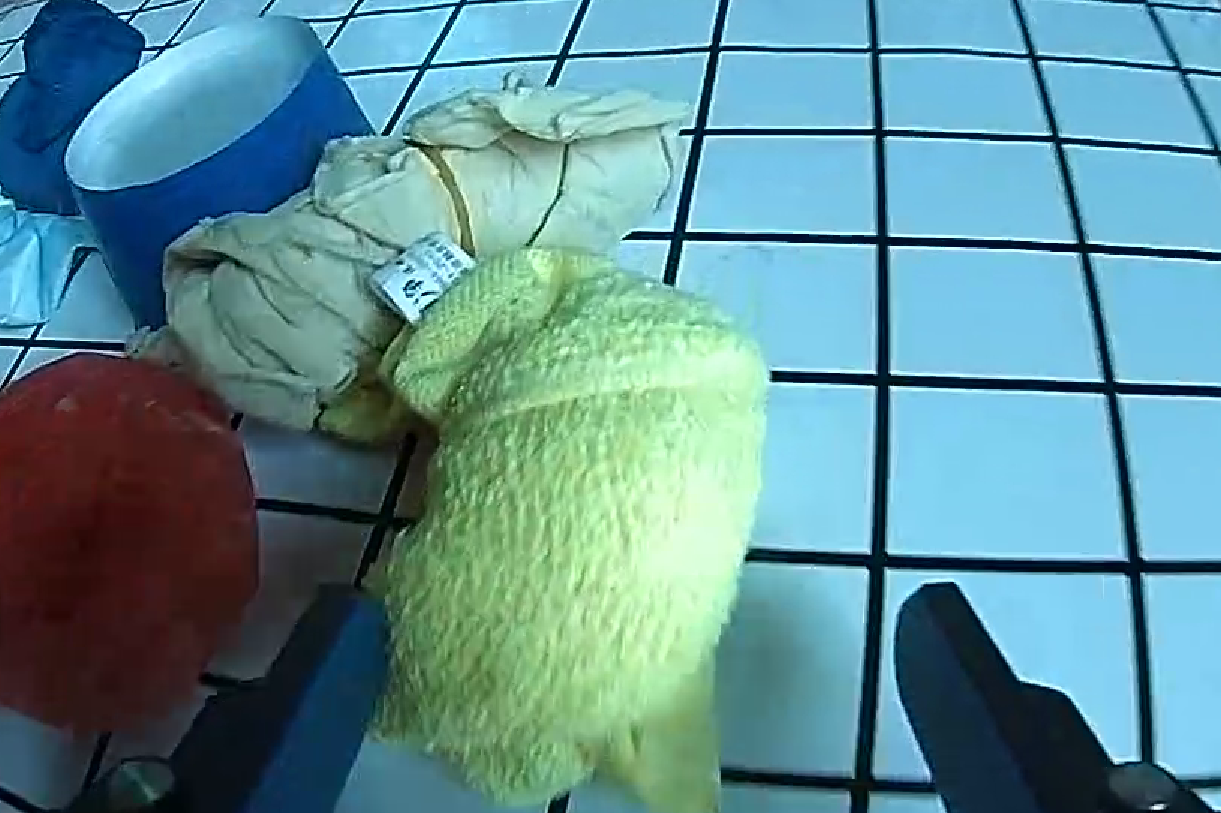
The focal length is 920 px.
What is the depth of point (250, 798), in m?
0.074
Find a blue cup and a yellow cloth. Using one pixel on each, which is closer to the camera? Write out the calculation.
Blue cup: at (229, 123), depth ≈ 19.0 cm
Yellow cloth: at (570, 562), depth ≈ 11.1 cm
Compare the depths: 11.1 < 19.0
Closer to the camera: yellow cloth
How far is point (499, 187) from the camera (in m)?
0.156
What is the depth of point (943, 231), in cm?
19.2
